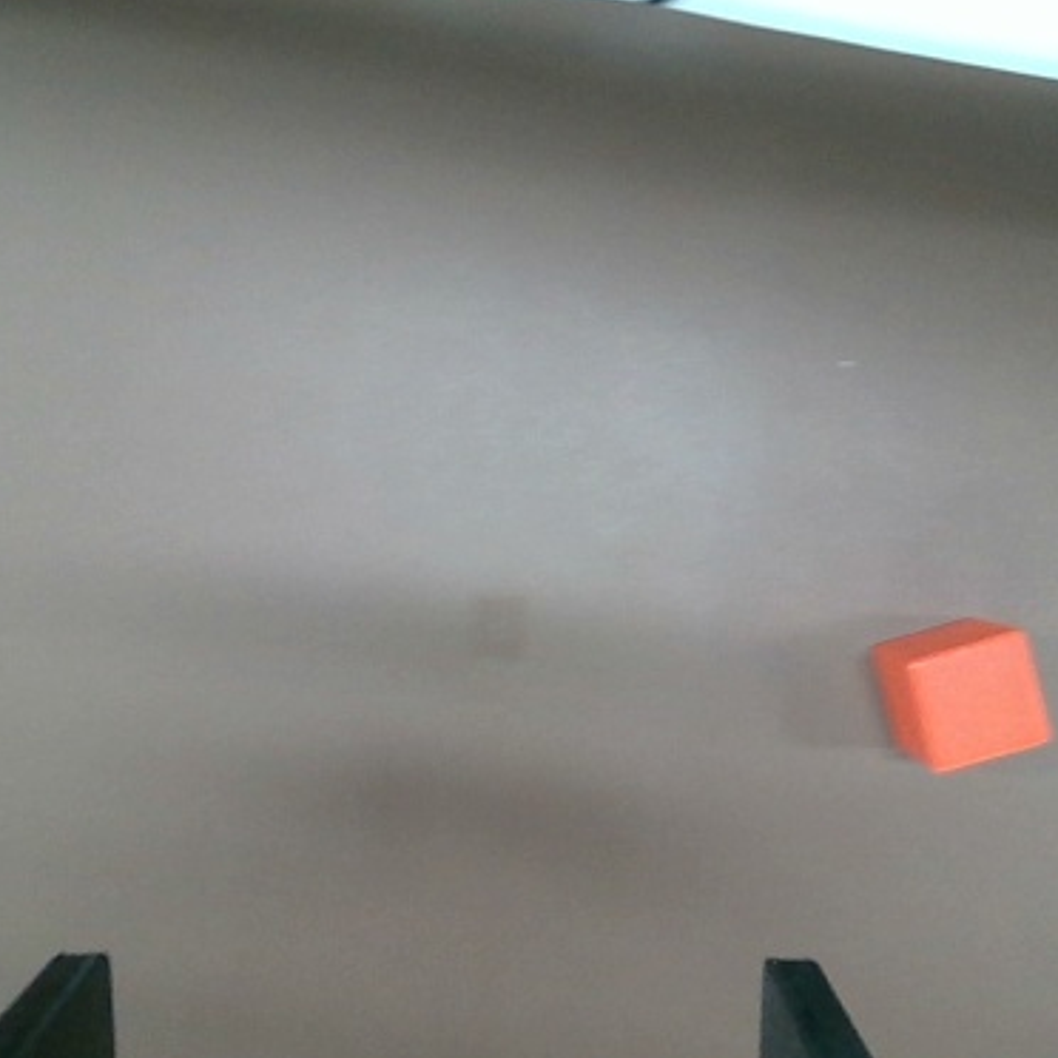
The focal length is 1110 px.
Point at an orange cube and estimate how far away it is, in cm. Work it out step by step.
Position in the image: (959, 684)
Edge pixels: (887, 714), (1035, 673)
Span in pixels = sqrt((1035 - 887)^2 + (714 - 673)^2) = 154 px
True span ≈ 6.3 cm
Depth = focal length * true span / span in pixels = 1110 * 6.3 / 154 = 45.4 cm
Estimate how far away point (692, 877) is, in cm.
50.6
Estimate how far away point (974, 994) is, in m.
0.51
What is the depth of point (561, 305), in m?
0.49
